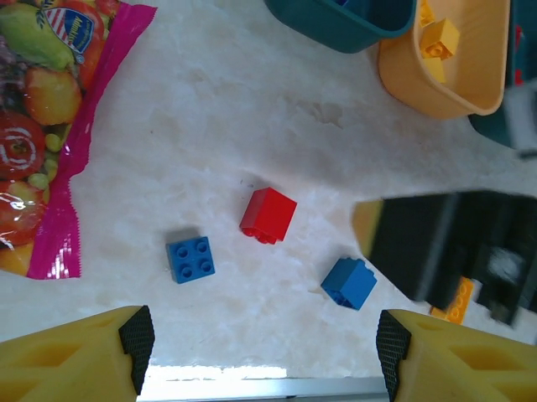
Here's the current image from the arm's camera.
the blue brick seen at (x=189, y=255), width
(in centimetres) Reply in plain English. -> Measured across, the blue brick seen at (x=189, y=255) comes to 3.2 centimetres.
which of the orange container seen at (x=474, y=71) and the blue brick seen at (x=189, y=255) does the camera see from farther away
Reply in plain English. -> For the orange container seen at (x=474, y=71) versus the blue brick seen at (x=189, y=255), the deeper object is the orange container.
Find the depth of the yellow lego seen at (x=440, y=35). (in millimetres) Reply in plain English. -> The camera is separated from the yellow lego seen at (x=440, y=35) by 409 millimetres.
